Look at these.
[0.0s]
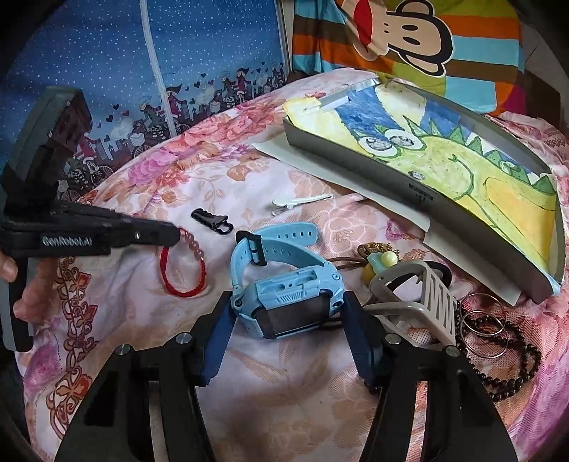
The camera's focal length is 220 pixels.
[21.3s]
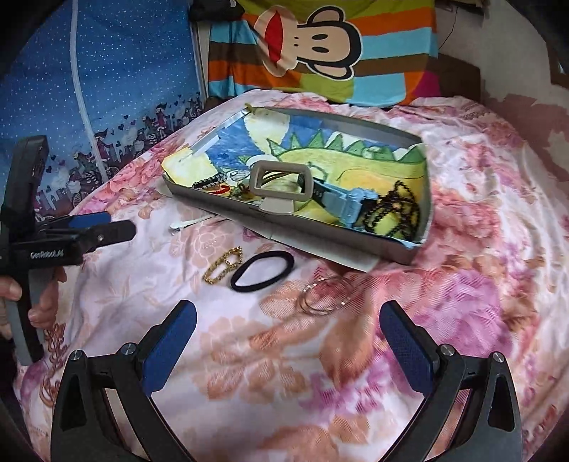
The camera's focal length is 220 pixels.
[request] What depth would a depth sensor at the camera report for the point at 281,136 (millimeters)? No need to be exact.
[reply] 355 mm
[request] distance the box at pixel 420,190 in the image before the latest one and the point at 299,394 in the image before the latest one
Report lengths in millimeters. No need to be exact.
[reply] 164 mm
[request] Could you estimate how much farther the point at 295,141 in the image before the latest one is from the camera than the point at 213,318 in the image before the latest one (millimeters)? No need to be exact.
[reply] 146 mm
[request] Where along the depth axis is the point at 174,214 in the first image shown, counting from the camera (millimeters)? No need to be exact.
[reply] 191 mm
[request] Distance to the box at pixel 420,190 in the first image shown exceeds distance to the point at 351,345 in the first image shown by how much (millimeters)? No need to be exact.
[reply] 57 mm
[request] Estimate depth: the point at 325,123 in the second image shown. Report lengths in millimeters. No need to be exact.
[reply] 343 mm
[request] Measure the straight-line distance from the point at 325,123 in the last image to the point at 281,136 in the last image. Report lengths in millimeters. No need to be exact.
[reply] 83 mm
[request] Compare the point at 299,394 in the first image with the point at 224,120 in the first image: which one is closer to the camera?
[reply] the point at 299,394 in the first image
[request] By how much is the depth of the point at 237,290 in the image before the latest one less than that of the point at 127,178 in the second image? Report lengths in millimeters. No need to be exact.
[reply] 255 mm
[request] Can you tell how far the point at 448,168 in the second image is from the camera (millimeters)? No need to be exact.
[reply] 313 mm
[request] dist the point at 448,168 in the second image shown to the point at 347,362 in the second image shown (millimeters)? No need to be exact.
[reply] 395 mm
